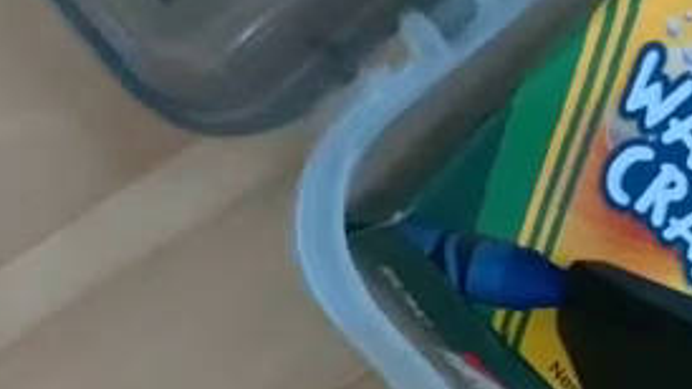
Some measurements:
**Find the depth of pixel (x=195, y=61).**
It's about 0.134 m away.

**What distance is pixel (x=6, y=233) from the camera at?**
Looks like 0.123 m.

**farther from camera: pixel (x=501, y=314) than pixel (x=218, y=29)? Yes or no?**
no

**At what distance from the camera does pixel (x=56, y=64) appear?**
The camera is 0.128 m from pixel (x=56, y=64).

**Give me the range from the camera to pixel (x=448, y=160).**
Depth: 0.113 m.

**Let me know the depth of pixel (x=167, y=357).**
About 0.130 m.

**how far pixel (x=218, y=29) from pixel (x=167, y=357)**
0.055 m or so.

